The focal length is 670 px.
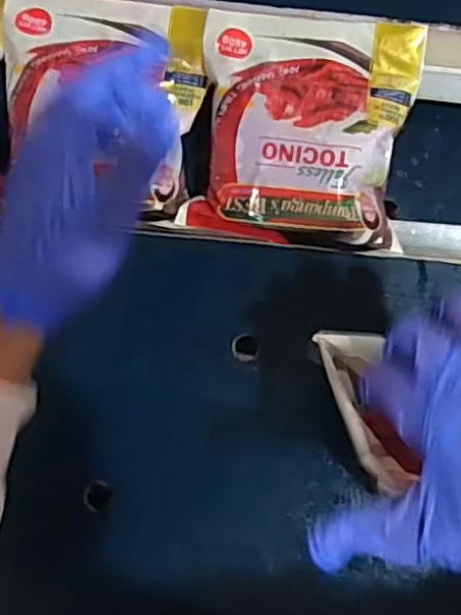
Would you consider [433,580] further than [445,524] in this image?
Yes

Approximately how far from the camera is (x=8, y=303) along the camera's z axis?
0.31 metres

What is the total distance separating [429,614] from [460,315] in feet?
0.76

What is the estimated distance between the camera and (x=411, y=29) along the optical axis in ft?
1.37

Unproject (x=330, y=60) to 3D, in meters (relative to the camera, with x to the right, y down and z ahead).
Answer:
(0.066, -0.166, 0.429)

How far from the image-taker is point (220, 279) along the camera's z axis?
18.43 inches

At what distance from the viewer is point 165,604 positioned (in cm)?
44.8

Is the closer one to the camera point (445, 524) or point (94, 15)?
point (445, 524)

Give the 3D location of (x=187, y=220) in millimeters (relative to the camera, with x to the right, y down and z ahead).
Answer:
(-27, -58, 440)

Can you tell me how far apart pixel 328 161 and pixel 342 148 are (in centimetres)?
1.3

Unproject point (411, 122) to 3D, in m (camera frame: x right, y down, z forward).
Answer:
(0.127, -0.130, 0.448)

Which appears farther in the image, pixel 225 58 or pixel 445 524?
pixel 225 58

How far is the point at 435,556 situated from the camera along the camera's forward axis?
0.29 meters

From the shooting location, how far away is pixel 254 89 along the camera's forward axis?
42.4 centimetres

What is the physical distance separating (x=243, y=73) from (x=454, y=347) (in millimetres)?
240

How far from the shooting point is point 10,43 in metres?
0.46

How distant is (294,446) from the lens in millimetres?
464

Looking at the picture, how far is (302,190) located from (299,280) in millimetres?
77

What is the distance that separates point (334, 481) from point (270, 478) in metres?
0.04

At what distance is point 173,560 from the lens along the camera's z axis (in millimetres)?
456

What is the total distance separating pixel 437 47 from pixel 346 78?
0.216ft
